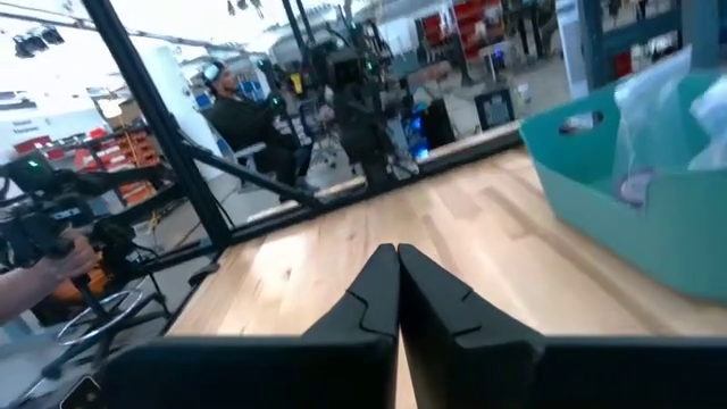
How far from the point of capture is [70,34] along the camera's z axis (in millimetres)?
3832

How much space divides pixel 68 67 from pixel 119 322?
10.729 feet

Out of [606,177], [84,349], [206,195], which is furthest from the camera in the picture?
[84,349]

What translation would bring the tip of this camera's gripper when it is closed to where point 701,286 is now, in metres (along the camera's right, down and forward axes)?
(0.237, 0.043, 0.161)

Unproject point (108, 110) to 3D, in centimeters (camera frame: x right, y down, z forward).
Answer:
(-280.3, -101.5, 405.3)

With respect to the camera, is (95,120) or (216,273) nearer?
(216,273)

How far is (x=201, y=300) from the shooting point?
597 mm

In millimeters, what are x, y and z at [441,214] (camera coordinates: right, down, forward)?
(121, 17, 579)

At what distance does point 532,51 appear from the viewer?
4731 millimetres

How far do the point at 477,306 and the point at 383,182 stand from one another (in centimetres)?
69.4

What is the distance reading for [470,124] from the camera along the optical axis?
144.28 inches

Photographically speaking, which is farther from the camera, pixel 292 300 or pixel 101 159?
pixel 101 159

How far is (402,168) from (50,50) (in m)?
4.73

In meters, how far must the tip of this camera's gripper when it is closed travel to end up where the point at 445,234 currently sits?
0.42

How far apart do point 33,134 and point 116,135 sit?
751mm

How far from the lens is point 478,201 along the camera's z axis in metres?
0.57

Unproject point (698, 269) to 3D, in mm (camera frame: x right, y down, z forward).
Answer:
(240, 48, 264)

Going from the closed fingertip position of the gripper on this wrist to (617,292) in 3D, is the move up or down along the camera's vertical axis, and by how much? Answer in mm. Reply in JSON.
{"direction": "down", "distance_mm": 58}

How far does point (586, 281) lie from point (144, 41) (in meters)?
4.96

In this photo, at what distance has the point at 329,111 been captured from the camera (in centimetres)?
59.6

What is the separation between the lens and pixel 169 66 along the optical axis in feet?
13.67

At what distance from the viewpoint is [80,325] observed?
2351mm

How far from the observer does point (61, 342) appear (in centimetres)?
225.6

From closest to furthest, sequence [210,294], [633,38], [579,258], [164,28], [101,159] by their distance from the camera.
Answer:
[579,258], [210,294], [633,38], [101,159], [164,28]

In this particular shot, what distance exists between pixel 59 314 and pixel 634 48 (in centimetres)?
383.6

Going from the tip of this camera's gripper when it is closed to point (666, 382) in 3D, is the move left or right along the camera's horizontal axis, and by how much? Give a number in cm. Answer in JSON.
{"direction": "right", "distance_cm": 1.9}
